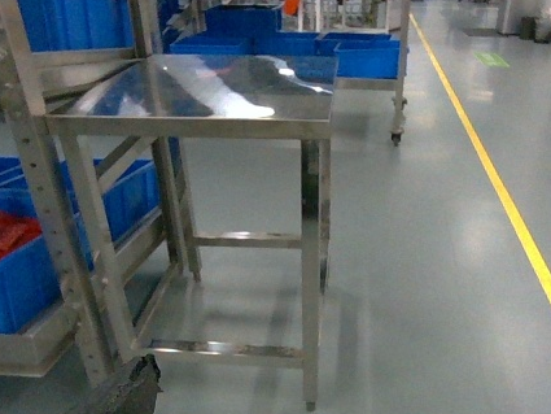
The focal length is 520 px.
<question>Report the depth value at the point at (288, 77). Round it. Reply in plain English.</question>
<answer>The distance from the camera to the point at (288, 77) is 1.30 m.</answer>
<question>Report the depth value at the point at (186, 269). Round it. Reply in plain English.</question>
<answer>The distance from the camera to the point at (186, 269) is 1.96 m.</answer>
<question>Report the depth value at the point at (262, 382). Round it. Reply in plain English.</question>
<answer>The distance from the camera to the point at (262, 382) is 1.44 m.</answer>
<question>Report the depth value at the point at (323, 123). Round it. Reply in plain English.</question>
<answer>The distance from the camera to the point at (323, 123) is 0.97 m.</answer>
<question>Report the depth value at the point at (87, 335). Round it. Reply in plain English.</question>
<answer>The distance from the camera to the point at (87, 335) is 1.24 m.</answer>
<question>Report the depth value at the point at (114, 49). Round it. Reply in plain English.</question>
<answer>The distance from the camera to the point at (114, 49) is 1.49 m.</answer>
